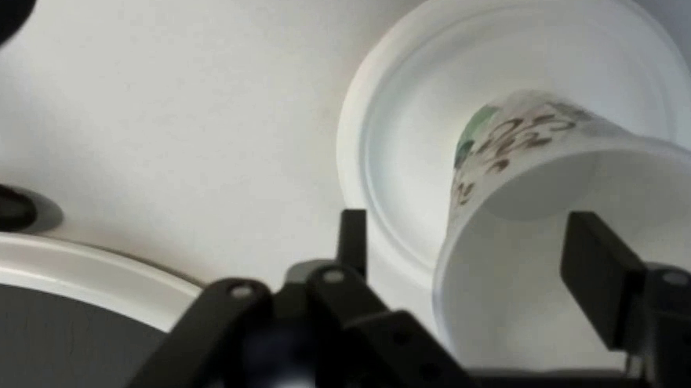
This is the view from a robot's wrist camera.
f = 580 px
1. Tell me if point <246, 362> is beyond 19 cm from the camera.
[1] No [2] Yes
[1]
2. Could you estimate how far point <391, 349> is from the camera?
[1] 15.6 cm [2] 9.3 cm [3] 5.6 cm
[2]
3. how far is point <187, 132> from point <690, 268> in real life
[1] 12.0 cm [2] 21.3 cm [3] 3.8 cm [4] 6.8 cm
[2]
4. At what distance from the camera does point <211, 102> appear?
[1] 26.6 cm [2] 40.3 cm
[1]
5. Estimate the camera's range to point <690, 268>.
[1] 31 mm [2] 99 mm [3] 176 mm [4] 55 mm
[3]
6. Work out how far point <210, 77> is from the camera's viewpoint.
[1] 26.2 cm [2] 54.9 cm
[1]
